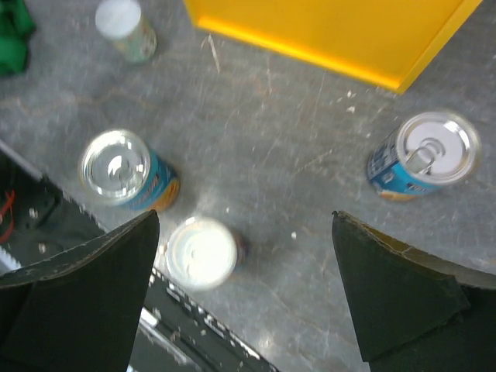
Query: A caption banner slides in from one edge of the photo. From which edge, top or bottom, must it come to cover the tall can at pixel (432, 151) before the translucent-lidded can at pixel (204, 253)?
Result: Top
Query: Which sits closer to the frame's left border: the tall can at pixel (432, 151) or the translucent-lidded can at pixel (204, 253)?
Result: The translucent-lidded can
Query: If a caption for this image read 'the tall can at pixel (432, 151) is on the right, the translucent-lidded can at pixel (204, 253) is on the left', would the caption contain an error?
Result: No
